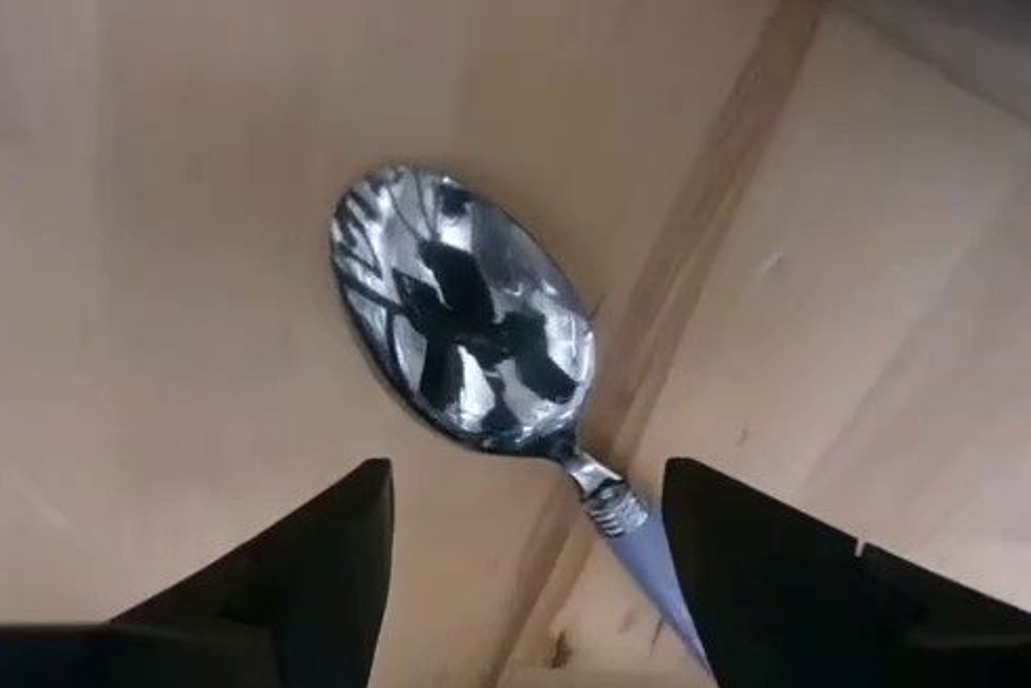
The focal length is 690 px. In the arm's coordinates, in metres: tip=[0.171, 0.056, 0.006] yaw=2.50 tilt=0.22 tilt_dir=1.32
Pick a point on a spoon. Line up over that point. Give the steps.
Spoon: at (461, 329)
Going straight down, the gripper lands at: (529, 435)
Offset right in the picture ≈ -0.011 m
Offset up in the picture ≈ 0.020 m
Picture right, in the arm's axes = (cos(yaw), sin(yaw)) = (cos(2.50), sin(2.50)) = (-0.801, 0.598)
Picture up, in the arm's axes = (-sin(yaw), cos(yaw)) = (-0.598, -0.801)
Move = offset right * picture right + offset up * picture up = -0.011 * (-0.801, 0.598) + 0.020 * (-0.598, -0.801) = (-0.003, -0.023) m
Target = tip + move = (0.171, 0.056) + (-0.003, -0.023) = (0.168, 0.033) m
Length of the move = sqrt((-0.003)^2 + (-0.023)^2) = 0.023 m
Lined up to begin with (within 0.02 m)? 0.023 >= 0.02, so no
